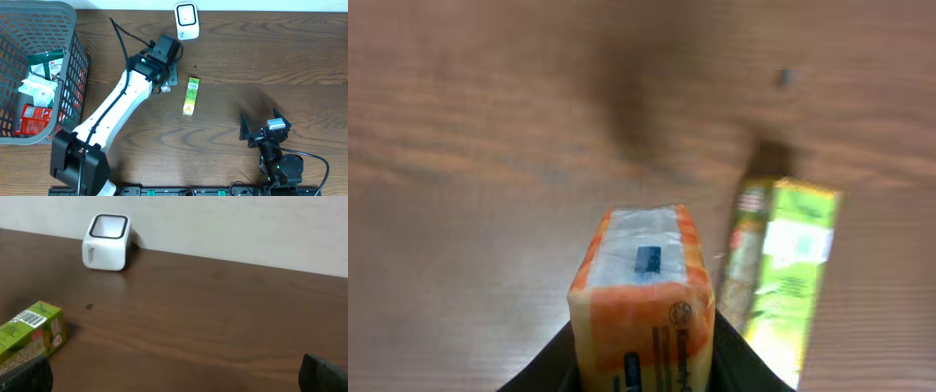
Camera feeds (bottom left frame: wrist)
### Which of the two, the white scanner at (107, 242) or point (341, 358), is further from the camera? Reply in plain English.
The white scanner at (107, 242) is deeper.

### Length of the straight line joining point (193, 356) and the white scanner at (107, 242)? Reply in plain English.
About 28.5 cm.

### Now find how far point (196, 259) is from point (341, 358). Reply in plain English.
~34.7 cm

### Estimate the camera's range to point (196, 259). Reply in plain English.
Depth: 58.6 cm.

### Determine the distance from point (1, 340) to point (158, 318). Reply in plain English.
Close to 20.5 cm.

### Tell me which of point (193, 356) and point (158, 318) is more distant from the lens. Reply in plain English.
The farther one is point (158, 318).

